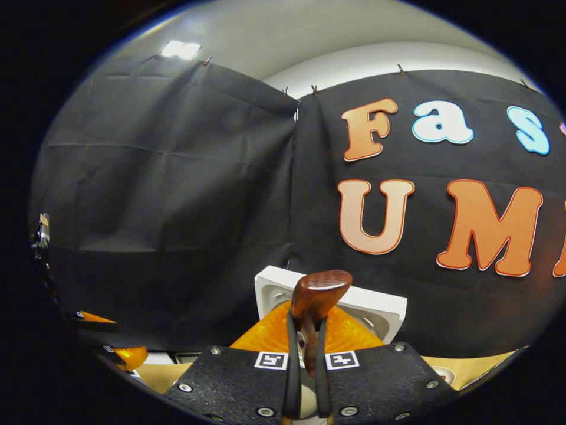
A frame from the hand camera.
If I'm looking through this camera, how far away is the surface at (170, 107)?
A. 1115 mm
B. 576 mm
B

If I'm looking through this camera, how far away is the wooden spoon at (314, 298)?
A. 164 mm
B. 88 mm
B

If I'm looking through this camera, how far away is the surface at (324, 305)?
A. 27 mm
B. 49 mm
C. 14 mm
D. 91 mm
D

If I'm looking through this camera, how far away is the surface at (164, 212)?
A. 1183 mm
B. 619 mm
B

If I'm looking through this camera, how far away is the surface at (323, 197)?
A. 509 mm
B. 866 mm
B

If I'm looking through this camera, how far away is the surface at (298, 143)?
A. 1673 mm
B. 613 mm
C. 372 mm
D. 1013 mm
D

